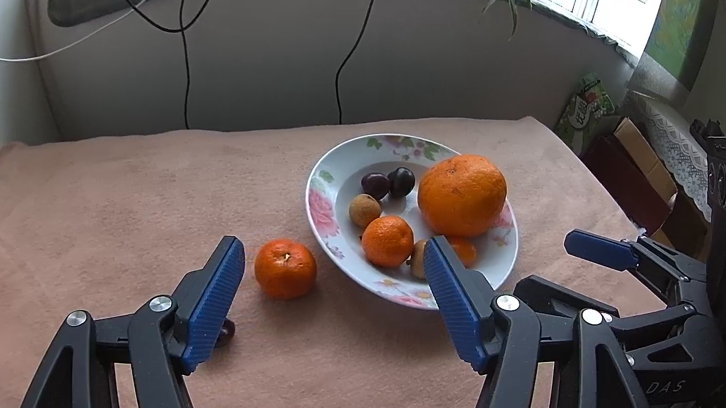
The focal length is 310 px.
**Sweeping your eyes across the image from right to left, which do you reach first, the green packet at <588, 110> or the loose mandarin at <284, 269>?**
the green packet

**Should I advise someone starting from the green packet at <588, 110> to search to the left in the image for the loose mandarin at <284, 269>?**
yes

**If you crop this photo a little at a time from the bottom edge, which of the loose mandarin at <284, 269> or the green packet at <588, 110> gets cut off first?**
the loose mandarin

